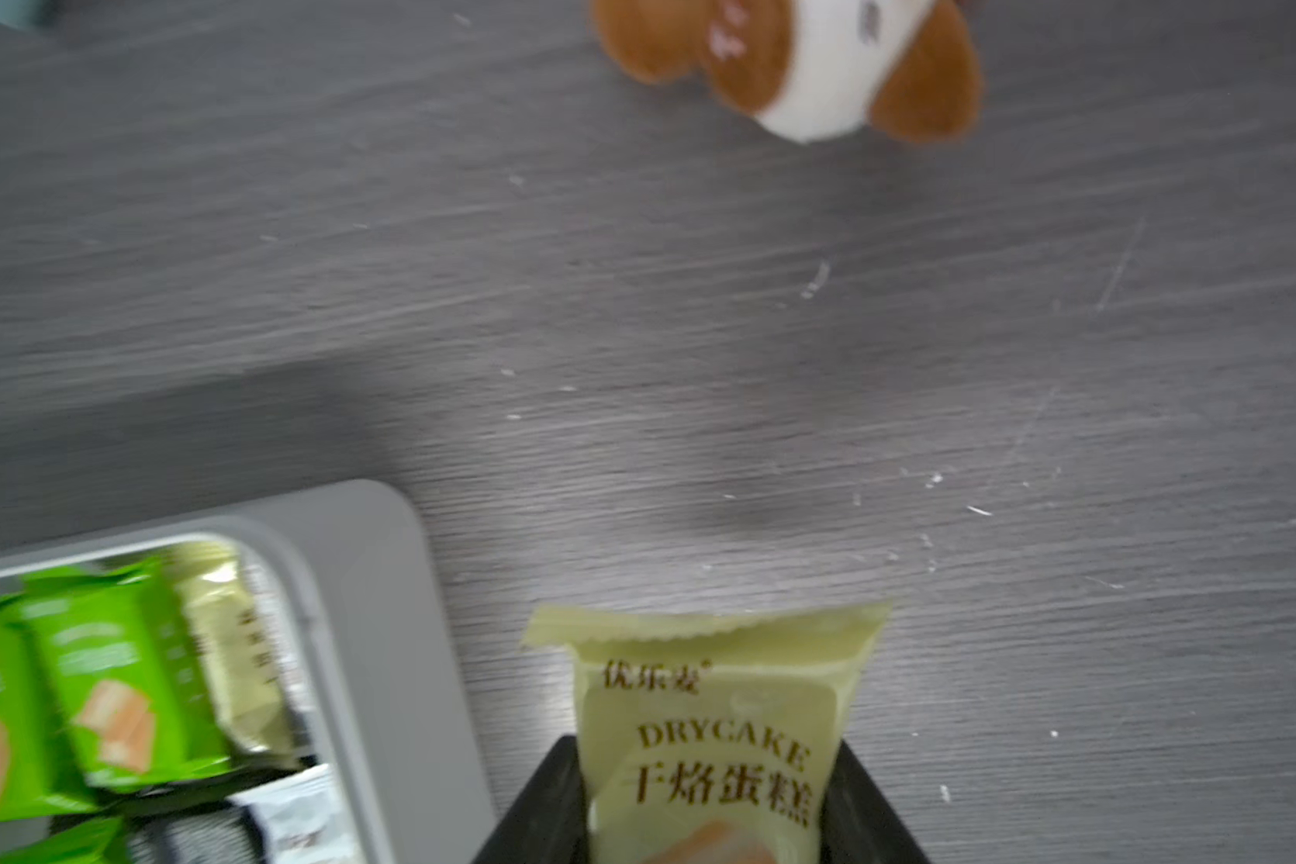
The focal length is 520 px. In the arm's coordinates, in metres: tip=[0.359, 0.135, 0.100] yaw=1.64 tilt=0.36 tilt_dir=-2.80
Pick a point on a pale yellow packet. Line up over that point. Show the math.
Pale yellow packet: at (714, 703)
Spot straight below the gripper: (721, 759)
Error right in the image ≈ 0.002 m
Error up in the image ≈ 0.022 m
Image right, in the arm's axes = (cos(yaw), sin(yaw)) = (cos(1.64), sin(1.64)) = (-0.069, 0.998)
Image up, in the arm's axes = (-sin(yaw), cos(yaw)) = (-0.998, -0.069)
Move = error right * image right + error up * image up = 0.002 * (-0.069, 0.998) + 0.022 * (-0.998, -0.069) = (-0.022, 0.000) m
Target = tip + move = (0.359, 0.135) + (-0.022, 0.000) = (0.337, 0.135) m
Length of the move = sqrt((-0.022)^2 + 0.000^2) = 0.022 m
Lined up already (within 0.02 m)? 0.022 >= 0.02, so no
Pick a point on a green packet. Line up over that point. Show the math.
Green packet: at (114, 644)
Spot straight below the gripper: (721, 759)
Error right in the image ≈ -0.198 m
Error up in the image ≈ -0.013 m, after correcting for the viewing angle (in raw pixels, the point is above the landing spot)
Image right, in the arm's axes = (cos(yaw), sin(yaw)) = (cos(1.64), sin(1.64)) = (-0.069, 0.998)
Image up, in the arm's axes = (-sin(yaw), cos(yaw)) = (-0.998, -0.069)
Move = error right * image right + error up * image up = -0.198 * (-0.069, 0.998) + (-0.013) * (-0.998, -0.069) = (0.027, -0.197) m
Target = tip + move = (0.359, 0.135) + (0.027, -0.197) = (0.386, -0.062) m
Length of the move = sqrt(0.027^2 + (-0.197)^2) = 0.199 m
Lined up already (within 0.02 m)? 0.199 >= 0.02, so no
